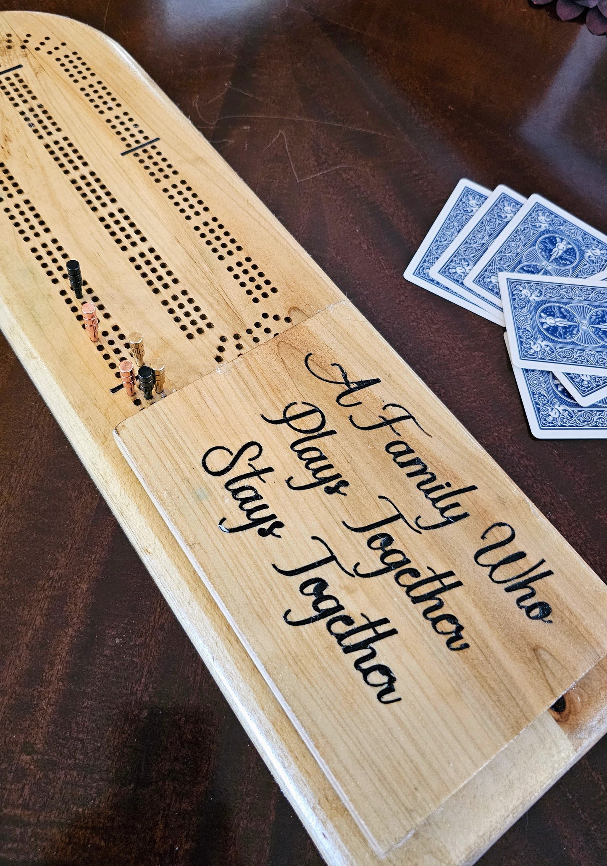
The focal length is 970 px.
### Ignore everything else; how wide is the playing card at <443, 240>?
6.3 cm

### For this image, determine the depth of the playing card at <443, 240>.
51.0 cm

